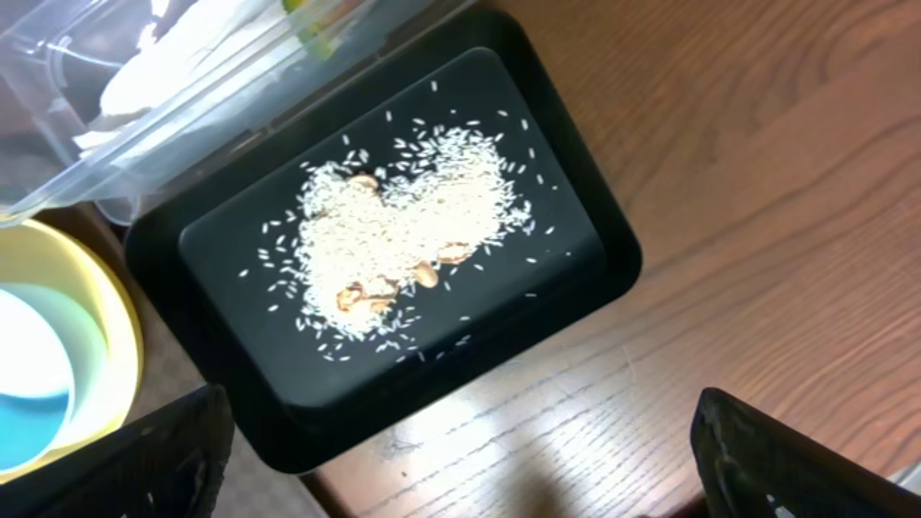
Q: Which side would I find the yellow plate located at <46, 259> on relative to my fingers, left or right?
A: left
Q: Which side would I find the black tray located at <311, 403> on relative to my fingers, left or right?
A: left
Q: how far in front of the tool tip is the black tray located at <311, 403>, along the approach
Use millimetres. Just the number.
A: 185
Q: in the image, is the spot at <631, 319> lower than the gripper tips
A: no
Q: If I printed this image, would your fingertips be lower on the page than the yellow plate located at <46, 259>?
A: yes
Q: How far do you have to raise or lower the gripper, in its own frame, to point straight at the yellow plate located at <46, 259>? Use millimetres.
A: down: 59
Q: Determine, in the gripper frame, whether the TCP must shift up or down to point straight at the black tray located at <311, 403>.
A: down
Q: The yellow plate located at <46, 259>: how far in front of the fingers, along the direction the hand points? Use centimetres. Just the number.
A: 20.6
